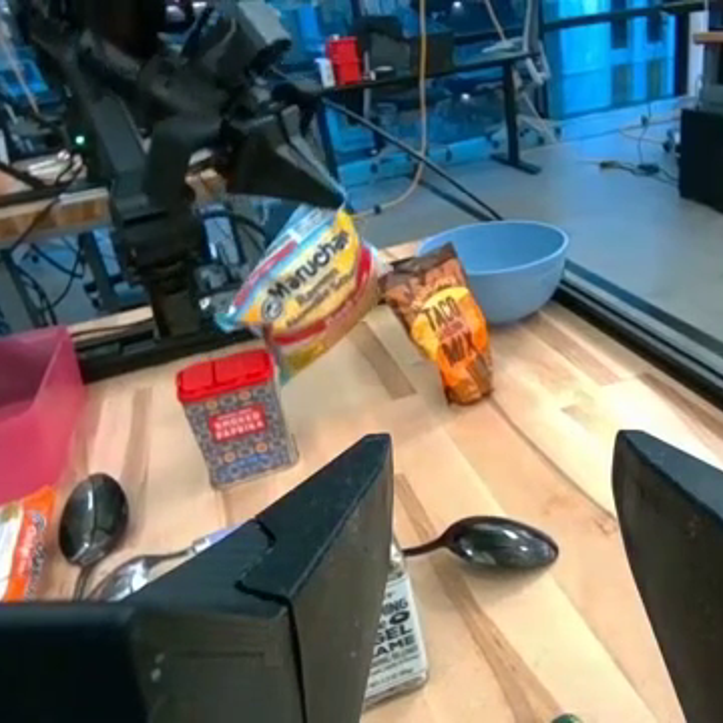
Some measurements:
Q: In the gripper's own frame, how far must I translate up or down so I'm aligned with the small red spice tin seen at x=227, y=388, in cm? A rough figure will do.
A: The gripper's vertical error to the small red spice tin seen at x=227, y=388, expressed in its own frame, is 12 centimeters down.
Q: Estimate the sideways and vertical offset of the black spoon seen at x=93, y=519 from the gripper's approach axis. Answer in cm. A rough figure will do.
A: To center the black spoon seen at x=93, y=519 on the tool axis, the gripper moves 25 centimeters left and 19 centimeters down.
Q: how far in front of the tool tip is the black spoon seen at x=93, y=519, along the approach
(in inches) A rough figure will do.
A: To be level with the black spoon seen at x=93, y=519, the gripper must still advance 10 inches.
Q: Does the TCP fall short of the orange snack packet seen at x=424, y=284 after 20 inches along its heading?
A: no
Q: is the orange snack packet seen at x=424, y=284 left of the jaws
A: yes
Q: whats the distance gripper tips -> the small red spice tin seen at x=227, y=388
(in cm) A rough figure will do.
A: Measured from the fingertips, the small red spice tin seen at x=227, y=388 is 37 centimeters away.
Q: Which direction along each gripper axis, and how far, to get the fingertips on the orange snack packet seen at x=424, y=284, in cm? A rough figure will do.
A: The fingertips will meet the orange snack packet seen at x=424, y=284 after a gripper-frame move of 3 centimeters left, 7 centimeters down and 40 centimeters forward.
